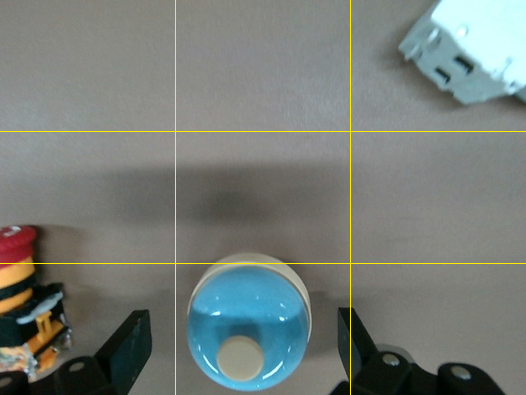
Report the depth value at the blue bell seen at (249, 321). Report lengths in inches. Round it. 5
